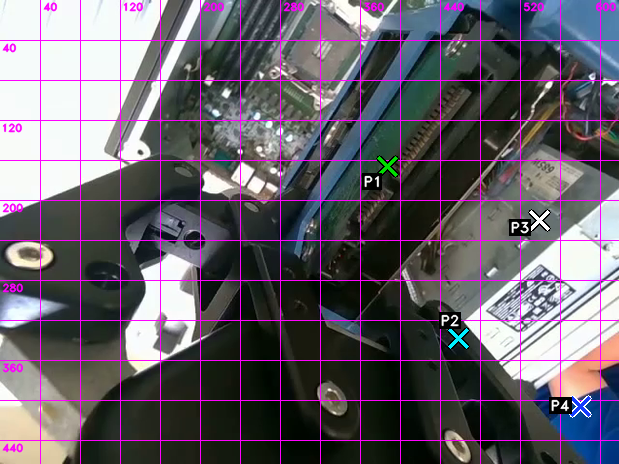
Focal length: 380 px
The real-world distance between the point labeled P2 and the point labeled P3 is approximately 0.292 metres.
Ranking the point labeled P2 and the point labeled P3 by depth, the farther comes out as the point labeled P3.
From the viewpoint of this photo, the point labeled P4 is 0.719 metres away.
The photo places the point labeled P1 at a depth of 0.106 metres.
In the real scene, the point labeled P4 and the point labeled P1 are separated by 0.863 metres, point to point.
